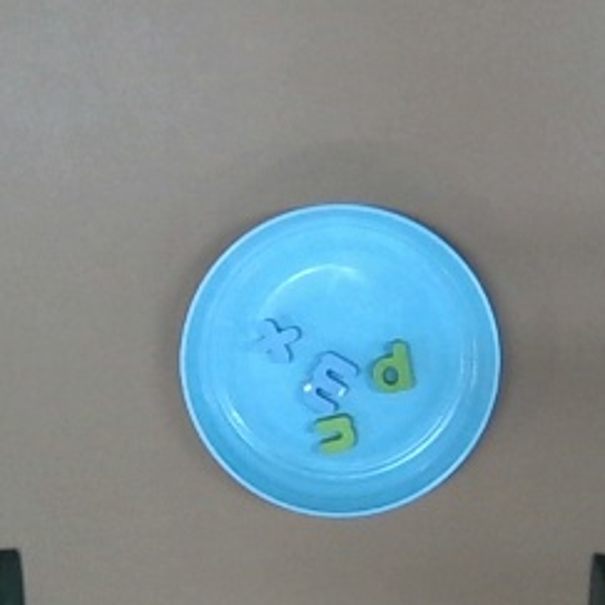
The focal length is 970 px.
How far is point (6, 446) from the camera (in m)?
0.631
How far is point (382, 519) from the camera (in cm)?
64.3
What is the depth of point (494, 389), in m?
0.605
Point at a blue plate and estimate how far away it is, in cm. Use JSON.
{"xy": [339, 334], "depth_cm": 62.4}
